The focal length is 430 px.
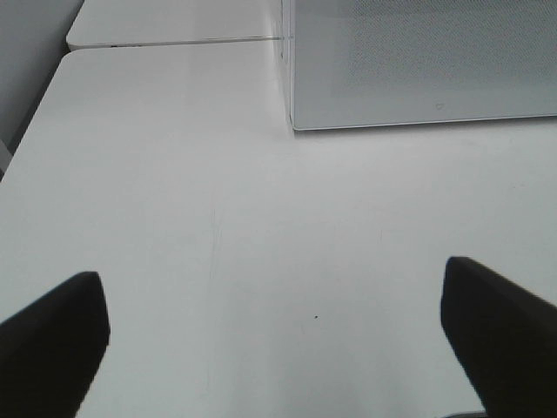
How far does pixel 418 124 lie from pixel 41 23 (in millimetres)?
588

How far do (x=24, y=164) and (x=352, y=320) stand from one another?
1.408 feet

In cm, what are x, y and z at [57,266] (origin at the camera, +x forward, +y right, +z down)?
(43.3, -22.0, 7.7)

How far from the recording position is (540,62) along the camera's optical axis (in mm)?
482

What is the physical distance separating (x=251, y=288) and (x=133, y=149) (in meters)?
0.252

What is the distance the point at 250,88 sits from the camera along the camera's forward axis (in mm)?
621

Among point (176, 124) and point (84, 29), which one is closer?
point (176, 124)

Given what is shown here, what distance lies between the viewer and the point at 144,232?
1.502 feet

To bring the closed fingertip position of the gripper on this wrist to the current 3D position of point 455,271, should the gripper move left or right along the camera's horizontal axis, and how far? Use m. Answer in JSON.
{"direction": "right", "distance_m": 0.047}

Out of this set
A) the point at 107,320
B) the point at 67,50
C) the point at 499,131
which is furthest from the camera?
the point at 67,50

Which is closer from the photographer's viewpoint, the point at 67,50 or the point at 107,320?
the point at 107,320

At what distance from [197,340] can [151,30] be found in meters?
0.554

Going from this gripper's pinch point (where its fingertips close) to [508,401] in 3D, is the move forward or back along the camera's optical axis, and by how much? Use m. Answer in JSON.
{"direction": "back", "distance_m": 0.027}

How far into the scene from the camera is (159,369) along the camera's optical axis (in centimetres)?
36.4

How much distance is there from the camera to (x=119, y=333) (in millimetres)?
386

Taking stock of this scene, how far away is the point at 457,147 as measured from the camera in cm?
52.8

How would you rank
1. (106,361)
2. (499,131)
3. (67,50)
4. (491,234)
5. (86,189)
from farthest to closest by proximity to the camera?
(67,50) > (499,131) > (86,189) > (491,234) > (106,361)

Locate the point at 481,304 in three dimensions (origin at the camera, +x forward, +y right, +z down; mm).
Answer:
(101, 48, 27)

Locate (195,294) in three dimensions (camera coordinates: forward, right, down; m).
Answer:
(0.408, -0.077, 0.099)

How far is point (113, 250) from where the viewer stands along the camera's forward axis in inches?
17.48

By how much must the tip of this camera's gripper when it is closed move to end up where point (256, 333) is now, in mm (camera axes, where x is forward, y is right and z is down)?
(261, -18, 96)

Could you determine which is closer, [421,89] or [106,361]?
[106,361]

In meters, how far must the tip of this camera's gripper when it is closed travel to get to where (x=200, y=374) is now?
0.276

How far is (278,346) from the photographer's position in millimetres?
374

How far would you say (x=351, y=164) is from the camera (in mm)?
515

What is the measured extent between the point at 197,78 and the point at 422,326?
18.01 inches

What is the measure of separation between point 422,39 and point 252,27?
1.177ft
